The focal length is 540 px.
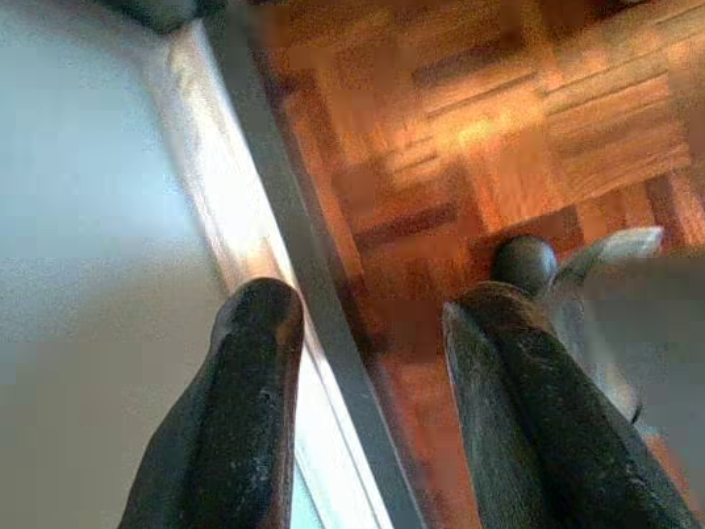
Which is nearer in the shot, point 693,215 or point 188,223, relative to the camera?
point 188,223

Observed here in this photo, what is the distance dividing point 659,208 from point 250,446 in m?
0.693

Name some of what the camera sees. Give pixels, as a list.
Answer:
- pale wall (30,292)

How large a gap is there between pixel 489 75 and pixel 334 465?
50.1cm

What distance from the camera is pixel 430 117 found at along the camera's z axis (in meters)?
0.641

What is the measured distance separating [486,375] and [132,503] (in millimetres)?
50

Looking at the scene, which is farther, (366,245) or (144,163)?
(366,245)

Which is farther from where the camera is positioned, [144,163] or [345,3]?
[345,3]

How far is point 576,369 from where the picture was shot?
7.2 cm

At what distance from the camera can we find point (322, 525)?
63.8 centimetres

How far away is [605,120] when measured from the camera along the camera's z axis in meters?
0.623

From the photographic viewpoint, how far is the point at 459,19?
621 millimetres

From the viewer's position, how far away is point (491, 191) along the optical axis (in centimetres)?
64.7

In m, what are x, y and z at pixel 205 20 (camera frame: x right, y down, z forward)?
(-0.163, -0.270, 0.582)

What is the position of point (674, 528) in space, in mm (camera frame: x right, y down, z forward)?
(34, 28, 55)

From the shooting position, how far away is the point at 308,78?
2.141 feet

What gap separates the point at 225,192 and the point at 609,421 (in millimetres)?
561

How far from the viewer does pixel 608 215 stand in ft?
2.098
